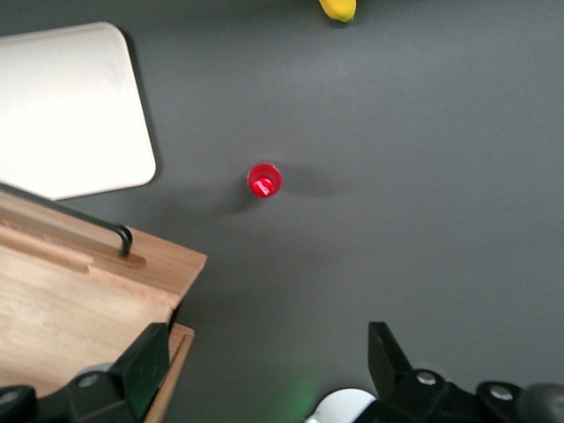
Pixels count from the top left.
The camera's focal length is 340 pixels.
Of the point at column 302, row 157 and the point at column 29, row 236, the point at column 302, row 157 is lower.
